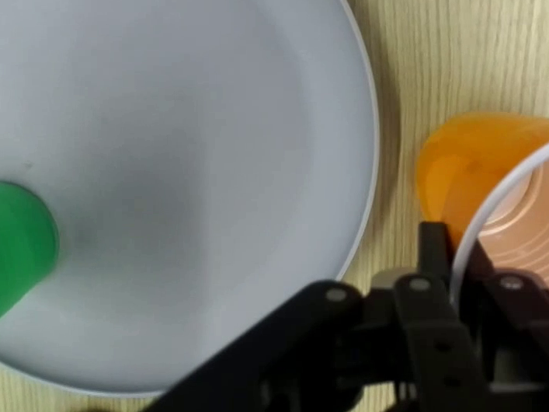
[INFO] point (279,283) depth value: 29.2 centimeters
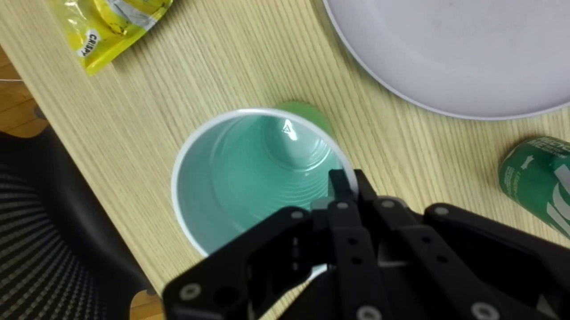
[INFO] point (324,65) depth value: 25.0 centimeters
